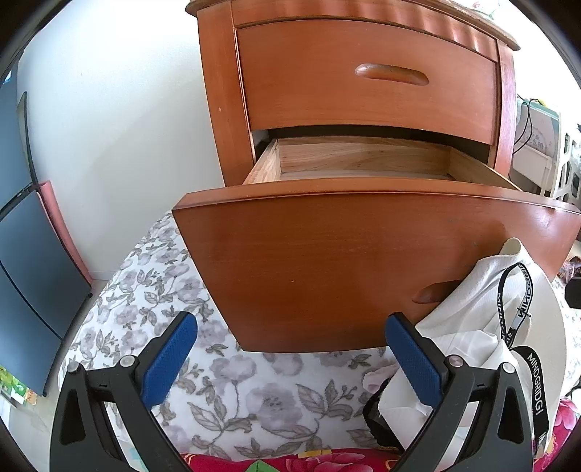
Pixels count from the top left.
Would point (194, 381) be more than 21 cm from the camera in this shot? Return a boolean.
true

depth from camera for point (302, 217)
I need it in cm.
Somewhere near 10.0 cm.

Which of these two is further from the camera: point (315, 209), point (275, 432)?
The more distant is point (275, 432).

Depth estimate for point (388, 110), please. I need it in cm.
The camera is 22.5 cm from point (388, 110).

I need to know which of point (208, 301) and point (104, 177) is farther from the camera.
Point (104, 177) is deeper.

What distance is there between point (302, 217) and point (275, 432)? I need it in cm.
Around 27.4 cm, point to point.

